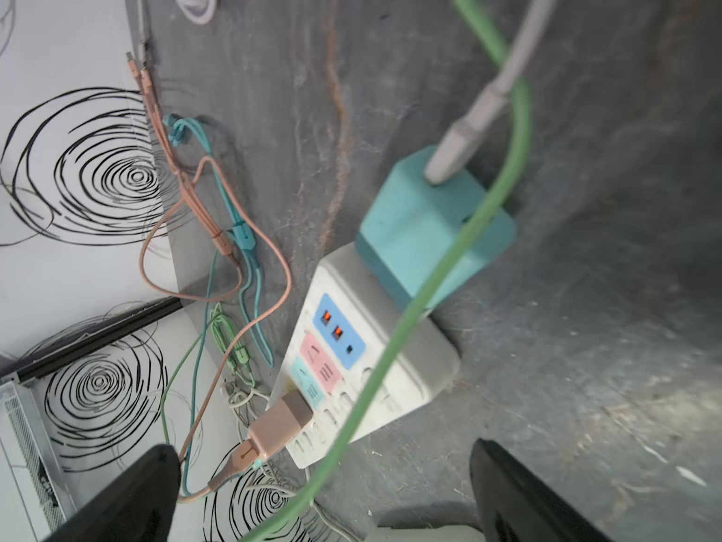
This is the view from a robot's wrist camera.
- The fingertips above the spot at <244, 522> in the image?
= yes
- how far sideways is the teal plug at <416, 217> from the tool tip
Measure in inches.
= 1.2 right
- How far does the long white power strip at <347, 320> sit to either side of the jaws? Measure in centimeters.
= 1.4 right
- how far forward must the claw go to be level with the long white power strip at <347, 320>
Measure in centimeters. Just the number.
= 6.7
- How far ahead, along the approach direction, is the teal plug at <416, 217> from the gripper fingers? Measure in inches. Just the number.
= 1.4
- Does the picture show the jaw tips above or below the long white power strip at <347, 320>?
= below
